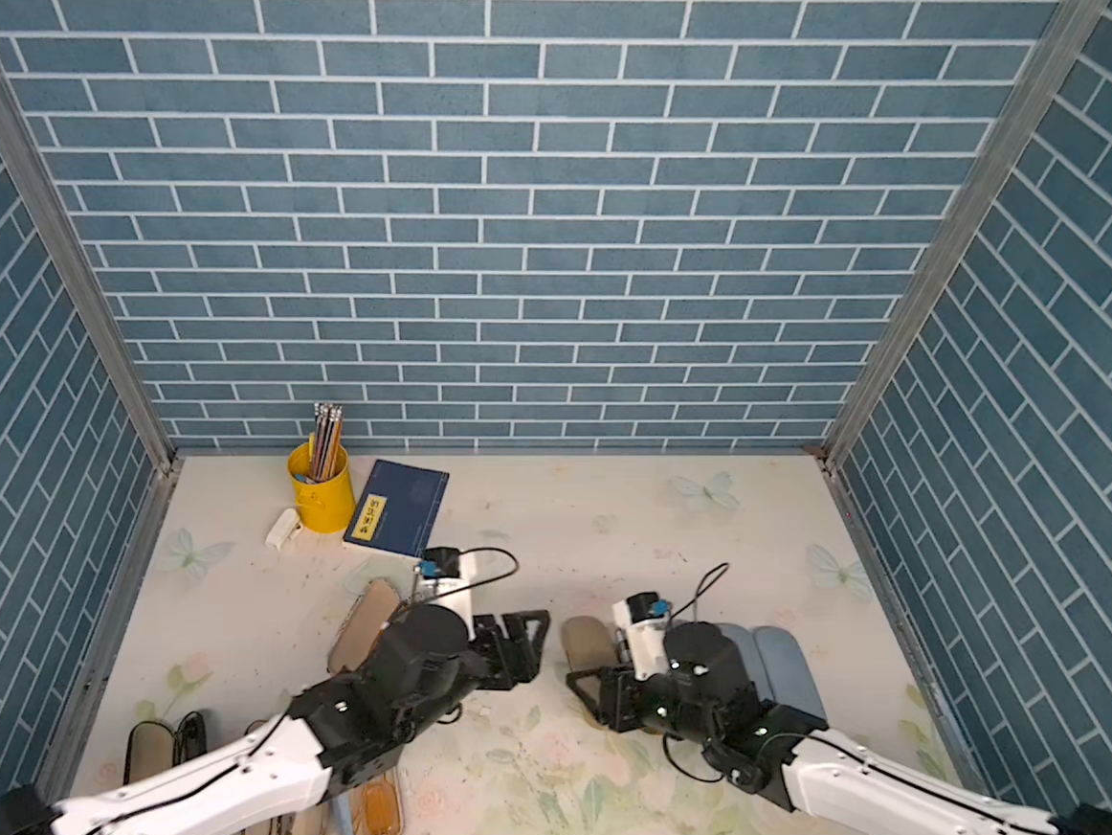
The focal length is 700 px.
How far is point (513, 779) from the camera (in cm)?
87.6
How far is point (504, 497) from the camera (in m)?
1.171
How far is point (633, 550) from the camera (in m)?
1.107
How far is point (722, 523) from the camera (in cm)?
115.2
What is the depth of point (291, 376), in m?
1.135
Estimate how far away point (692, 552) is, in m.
1.112
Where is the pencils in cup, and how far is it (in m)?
(327, 417), 1.043 m
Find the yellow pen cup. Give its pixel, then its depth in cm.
(323, 507), 106.4 cm
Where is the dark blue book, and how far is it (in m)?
(396, 510), 1.135 m
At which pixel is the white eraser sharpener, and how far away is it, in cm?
(286, 530), 108.8 cm
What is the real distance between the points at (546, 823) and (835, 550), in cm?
63.9
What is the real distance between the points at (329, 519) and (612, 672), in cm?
54.2
